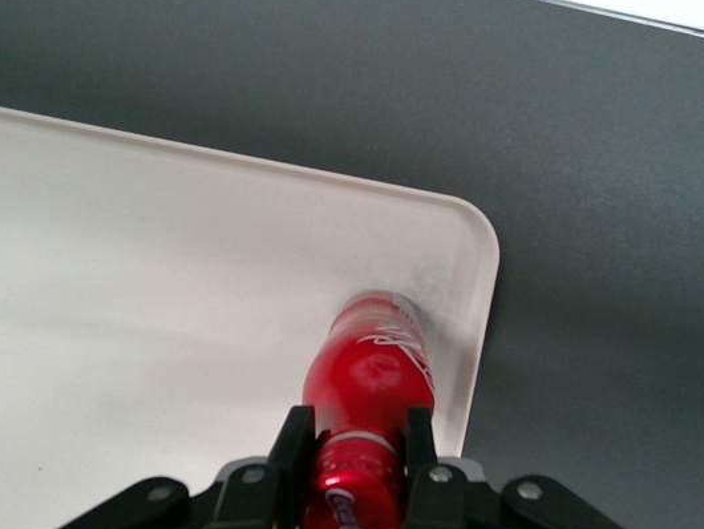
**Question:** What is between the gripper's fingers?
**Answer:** A red bottle

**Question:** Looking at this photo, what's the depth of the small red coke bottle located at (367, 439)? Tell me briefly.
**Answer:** That's 131 mm.

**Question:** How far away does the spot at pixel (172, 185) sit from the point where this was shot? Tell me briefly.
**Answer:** Approximately 314 mm.

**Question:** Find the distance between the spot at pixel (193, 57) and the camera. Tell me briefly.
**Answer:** I'd estimate 314 mm.

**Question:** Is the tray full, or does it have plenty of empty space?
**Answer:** The tray has plenty of empty space.

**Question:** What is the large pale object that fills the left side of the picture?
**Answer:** It is a white tray with a raised rim and a rounded corner.

